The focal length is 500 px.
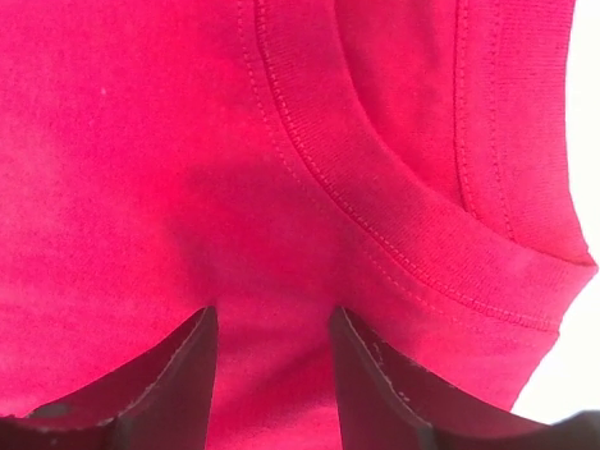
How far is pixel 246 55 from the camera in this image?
5.26 inches

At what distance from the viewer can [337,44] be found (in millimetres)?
132

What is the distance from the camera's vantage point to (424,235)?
142 millimetres

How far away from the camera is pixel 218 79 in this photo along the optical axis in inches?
5.36

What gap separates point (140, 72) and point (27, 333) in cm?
9.1

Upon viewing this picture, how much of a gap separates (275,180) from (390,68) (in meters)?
0.042

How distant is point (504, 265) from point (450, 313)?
0.066 feet

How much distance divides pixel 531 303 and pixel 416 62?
74 mm

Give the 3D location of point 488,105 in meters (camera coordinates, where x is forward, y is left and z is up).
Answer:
(0.135, -0.049, 0.031)

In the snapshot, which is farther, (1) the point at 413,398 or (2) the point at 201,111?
(2) the point at 201,111

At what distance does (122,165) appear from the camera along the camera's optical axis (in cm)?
14.1

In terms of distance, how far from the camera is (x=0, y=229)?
145 mm

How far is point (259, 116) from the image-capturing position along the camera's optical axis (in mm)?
139

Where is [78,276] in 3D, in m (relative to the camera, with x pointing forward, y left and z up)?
(0.147, 0.065, -0.015)

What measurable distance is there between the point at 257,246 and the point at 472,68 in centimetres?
7.3

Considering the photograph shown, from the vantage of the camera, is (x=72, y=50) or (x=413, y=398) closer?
(x=413, y=398)

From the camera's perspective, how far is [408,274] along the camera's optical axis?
5.57 inches

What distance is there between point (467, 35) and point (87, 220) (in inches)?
4.43

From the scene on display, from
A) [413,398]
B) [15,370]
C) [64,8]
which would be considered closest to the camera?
[413,398]

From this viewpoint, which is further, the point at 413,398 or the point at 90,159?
the point at 90,159

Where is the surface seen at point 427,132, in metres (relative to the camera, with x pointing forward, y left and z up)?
(0.140, -0.035, 0.025)

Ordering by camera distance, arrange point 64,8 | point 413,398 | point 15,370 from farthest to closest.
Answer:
point 15,370
point 64,8
point 413,398

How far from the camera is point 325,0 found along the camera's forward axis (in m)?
0.128
